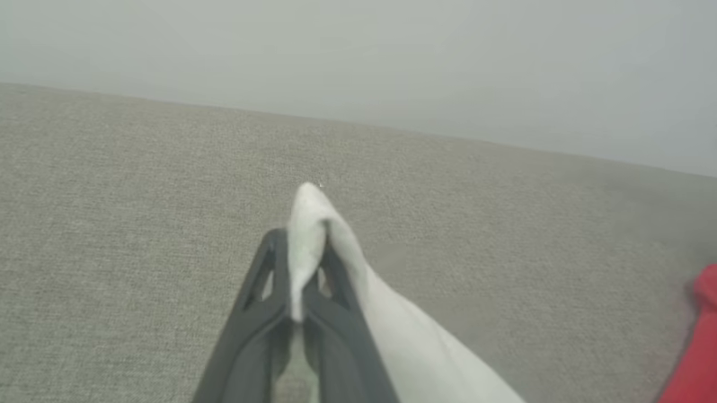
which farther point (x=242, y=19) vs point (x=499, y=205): point (x=242, y=19)
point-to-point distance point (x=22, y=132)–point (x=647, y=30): 72.6 centimeters
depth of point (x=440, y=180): 35.3 centimeters
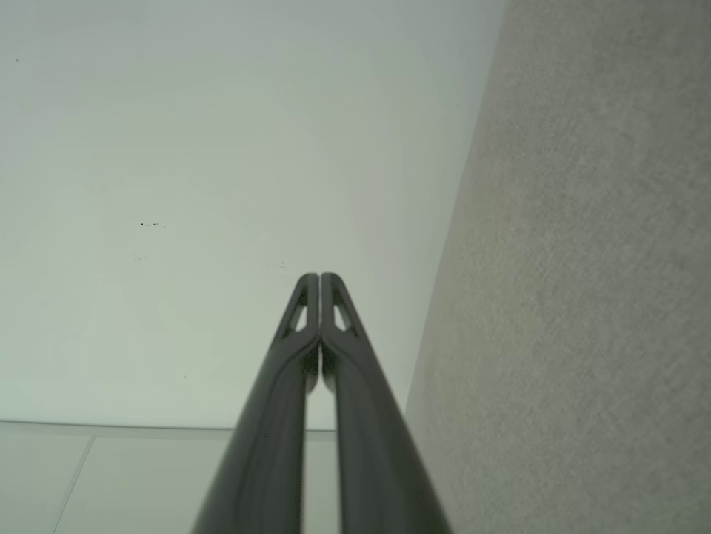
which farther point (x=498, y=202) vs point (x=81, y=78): point (x=81, y=78)
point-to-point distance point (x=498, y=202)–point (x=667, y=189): 14.9 centimeters
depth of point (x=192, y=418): 103.6 centimeters
